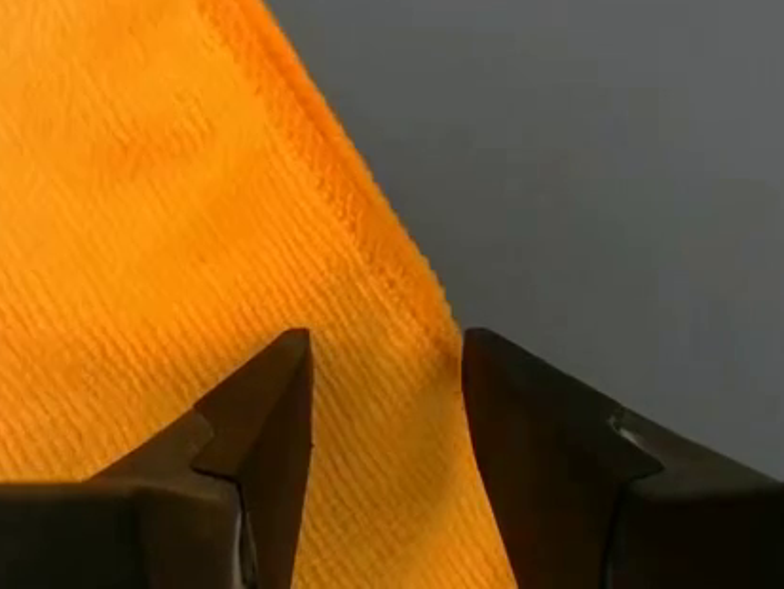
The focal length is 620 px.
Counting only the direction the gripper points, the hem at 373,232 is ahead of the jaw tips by 0.018 m.
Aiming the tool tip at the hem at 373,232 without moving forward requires 0.002 m left and 0.018 m up.
